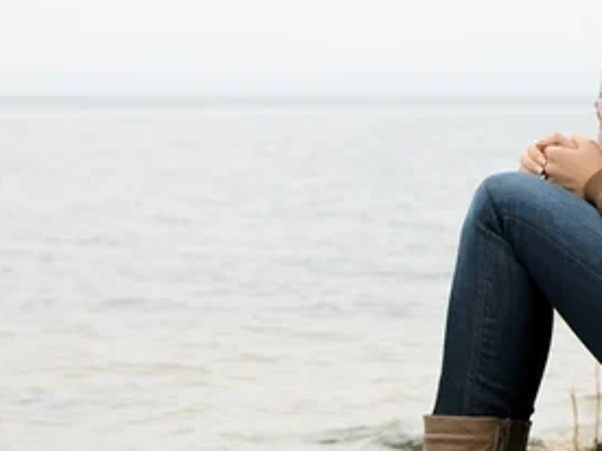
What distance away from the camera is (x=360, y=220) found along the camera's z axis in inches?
591

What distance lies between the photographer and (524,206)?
2.53 metres

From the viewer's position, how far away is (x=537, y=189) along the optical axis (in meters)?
2.55

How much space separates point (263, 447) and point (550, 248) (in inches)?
122

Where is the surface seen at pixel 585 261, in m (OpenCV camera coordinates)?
(0.47, 0.06, 2.47)

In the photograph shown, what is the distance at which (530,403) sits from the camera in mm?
2694

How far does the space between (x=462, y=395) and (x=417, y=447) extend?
2823 mm

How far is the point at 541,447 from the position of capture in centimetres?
518

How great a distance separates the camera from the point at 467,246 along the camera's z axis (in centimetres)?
261

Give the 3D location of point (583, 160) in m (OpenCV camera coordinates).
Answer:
(0.49, -0.11, 2.59)

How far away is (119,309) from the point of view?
898 centimetres

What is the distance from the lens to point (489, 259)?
8.45 ft

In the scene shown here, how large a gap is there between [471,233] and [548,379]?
4.26 m

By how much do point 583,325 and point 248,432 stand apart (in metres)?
3.30

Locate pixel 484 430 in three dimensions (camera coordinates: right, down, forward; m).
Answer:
(0.32, 0.36, 2.65)

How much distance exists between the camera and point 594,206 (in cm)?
254

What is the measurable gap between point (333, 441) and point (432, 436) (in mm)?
2919
